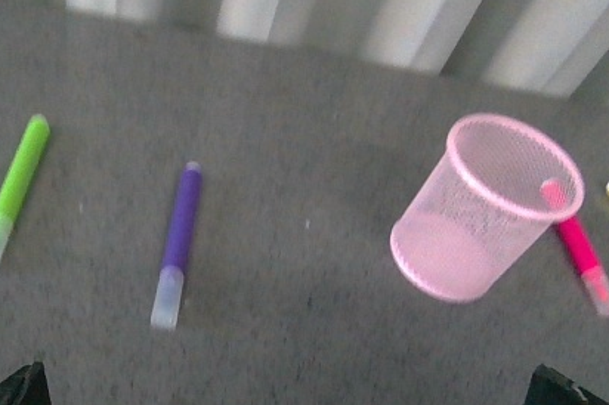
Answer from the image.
Before I do anything, I need to know how wide the cup is.
Answer:
3.0 in
If you measured the cup with a tape, what would you get along its longest side?
Answer:
5.1 in
Depth comparison between the pink pen and the cup: which is farther?
Answer:
the pink pen
